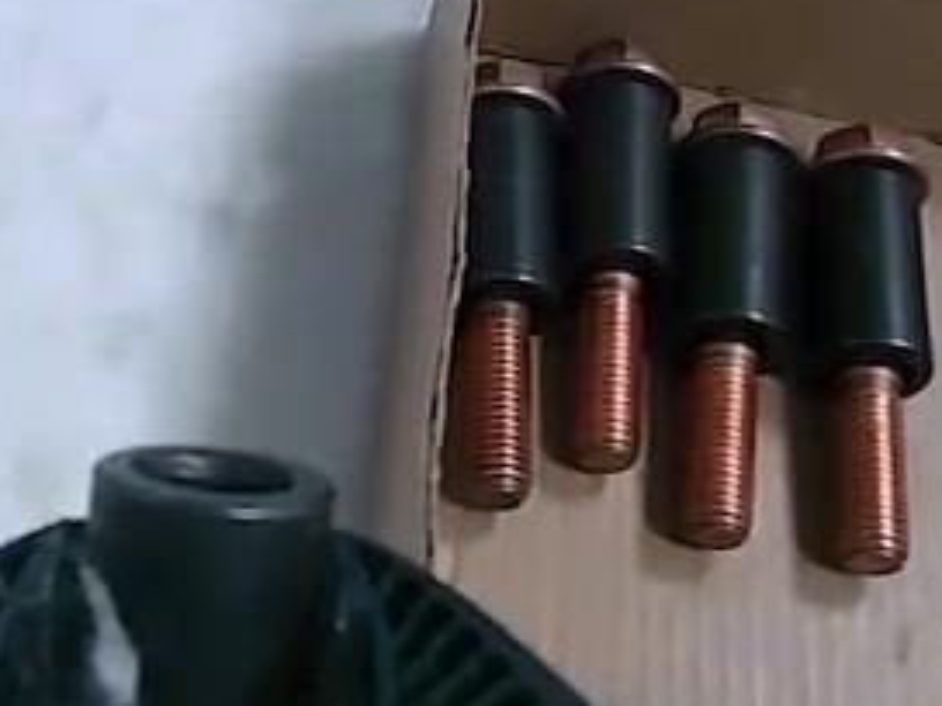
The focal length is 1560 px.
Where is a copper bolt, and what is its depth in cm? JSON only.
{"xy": [715, 500], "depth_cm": 22.2}
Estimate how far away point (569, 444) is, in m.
0.23
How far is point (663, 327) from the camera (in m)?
0.24
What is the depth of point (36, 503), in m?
0.22
